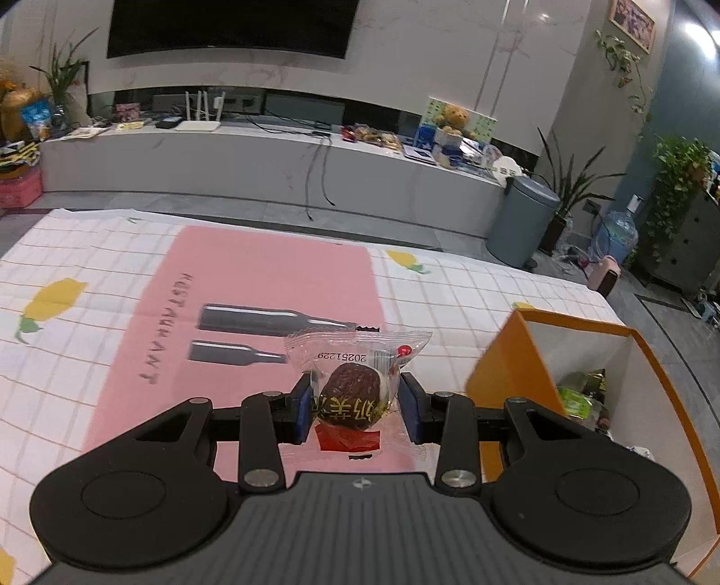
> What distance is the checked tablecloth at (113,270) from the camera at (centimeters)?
Approx. 34.3 centimeters.
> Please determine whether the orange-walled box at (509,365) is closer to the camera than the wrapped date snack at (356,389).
No.
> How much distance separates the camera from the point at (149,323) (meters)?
Approx. 0.301 meters.
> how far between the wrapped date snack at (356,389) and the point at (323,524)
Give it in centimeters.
Approx. 7.7 centimeters.
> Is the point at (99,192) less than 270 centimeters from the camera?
Yes.
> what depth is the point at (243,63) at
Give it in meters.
Approx. 1.167 meters.
